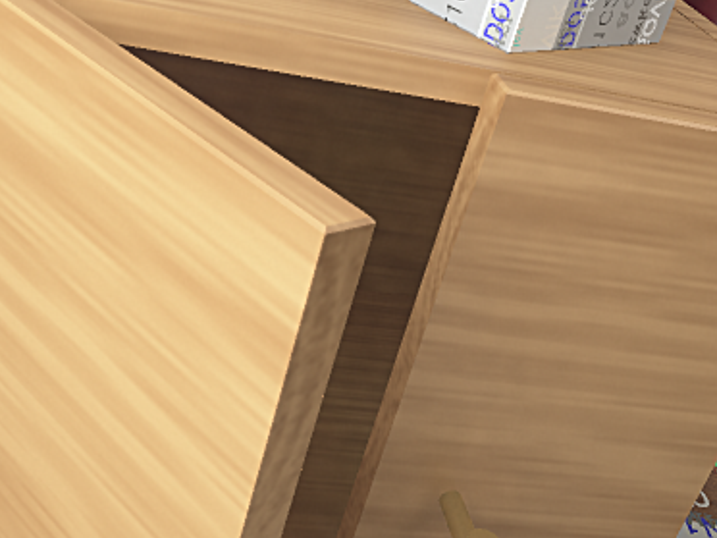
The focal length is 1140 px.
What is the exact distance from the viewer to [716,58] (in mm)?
402

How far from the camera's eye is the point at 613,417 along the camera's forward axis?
380 millimetres

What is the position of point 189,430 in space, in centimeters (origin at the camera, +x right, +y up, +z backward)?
(-3.7, -3.6, -25.0)

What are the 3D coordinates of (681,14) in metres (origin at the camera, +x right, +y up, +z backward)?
(0.125, 0.098, -0.450)

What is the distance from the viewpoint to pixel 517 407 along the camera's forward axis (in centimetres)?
36.9

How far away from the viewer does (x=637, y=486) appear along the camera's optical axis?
0.399m

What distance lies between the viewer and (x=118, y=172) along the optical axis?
0.251 meters

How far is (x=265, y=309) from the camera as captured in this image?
0.225 m

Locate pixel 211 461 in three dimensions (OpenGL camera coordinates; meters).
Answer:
(-0.032, -0.042, -0.247)

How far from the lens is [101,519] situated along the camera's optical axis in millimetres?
283

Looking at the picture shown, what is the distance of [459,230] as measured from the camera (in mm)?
330

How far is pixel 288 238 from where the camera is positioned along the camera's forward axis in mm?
217
